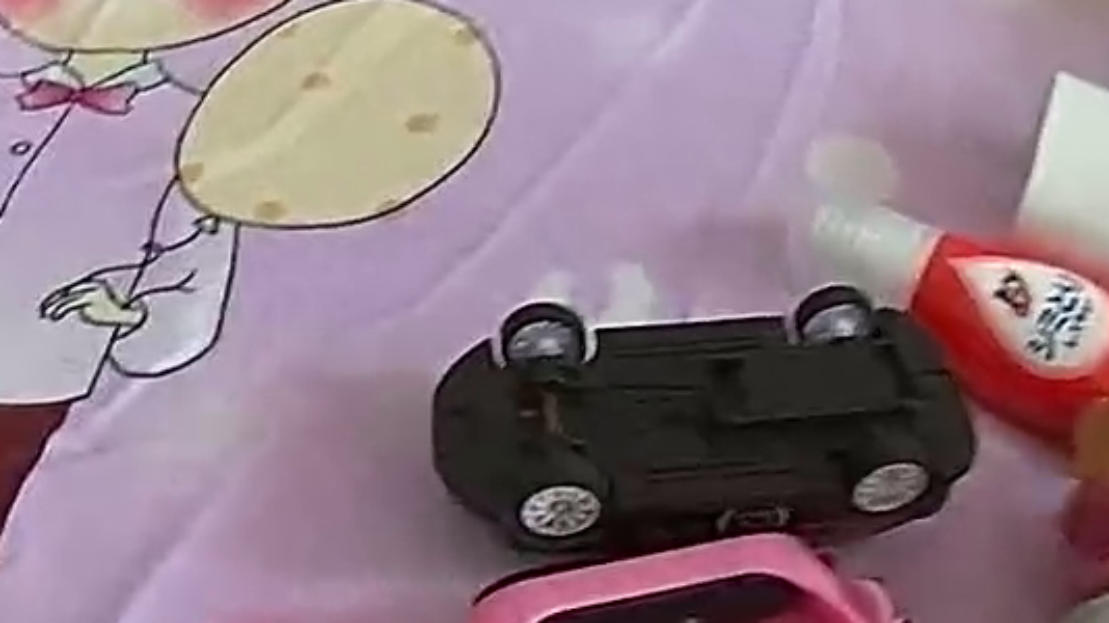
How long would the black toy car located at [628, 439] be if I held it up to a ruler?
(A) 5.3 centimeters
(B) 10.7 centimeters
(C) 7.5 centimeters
(C) 7.5 centimeters
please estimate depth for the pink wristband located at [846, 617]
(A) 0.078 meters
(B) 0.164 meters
(B) 0.164 meters
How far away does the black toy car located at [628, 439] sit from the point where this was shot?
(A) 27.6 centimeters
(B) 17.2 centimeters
(B) 17.2 centimeters
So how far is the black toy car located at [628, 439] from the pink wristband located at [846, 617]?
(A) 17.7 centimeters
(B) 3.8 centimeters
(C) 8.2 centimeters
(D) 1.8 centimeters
(B) 3.8 centimeters
